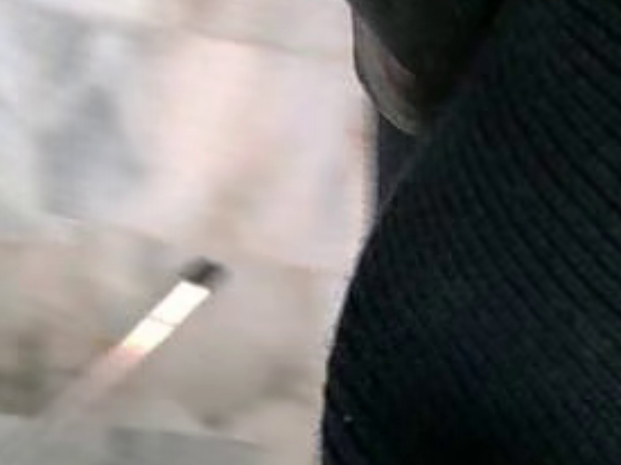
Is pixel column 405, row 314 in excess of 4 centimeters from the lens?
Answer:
yes
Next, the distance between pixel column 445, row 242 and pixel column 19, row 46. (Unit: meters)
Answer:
0.925 meters
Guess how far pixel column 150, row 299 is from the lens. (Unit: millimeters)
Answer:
1062 millimeters
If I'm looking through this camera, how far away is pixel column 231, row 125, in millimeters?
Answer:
907 millimeters
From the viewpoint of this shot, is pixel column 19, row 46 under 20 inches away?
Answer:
no
